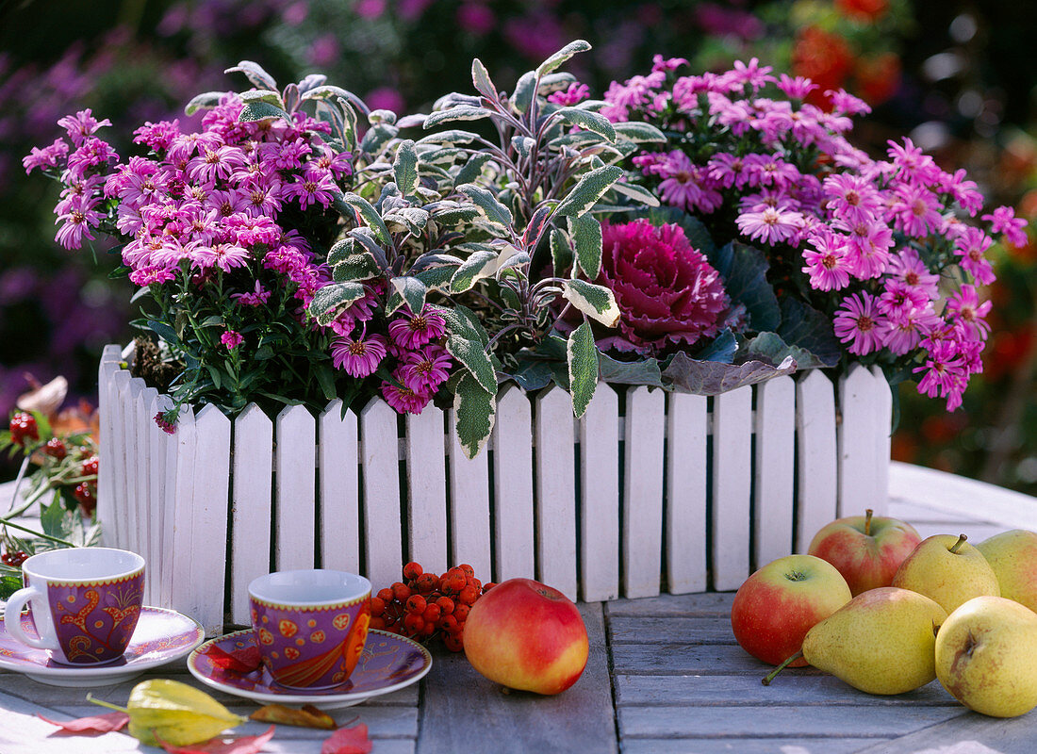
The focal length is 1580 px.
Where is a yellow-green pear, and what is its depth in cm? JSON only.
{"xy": [878, 642], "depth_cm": 86.3}
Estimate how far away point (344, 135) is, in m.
1.055
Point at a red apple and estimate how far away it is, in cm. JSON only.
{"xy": [527, 637], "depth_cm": 85.0}
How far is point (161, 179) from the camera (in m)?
0.955
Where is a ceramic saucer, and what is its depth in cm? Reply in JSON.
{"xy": [360, 687], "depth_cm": 84.0}
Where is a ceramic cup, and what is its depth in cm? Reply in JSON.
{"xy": [310, 624], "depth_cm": 82.6}
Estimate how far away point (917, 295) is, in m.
1.022
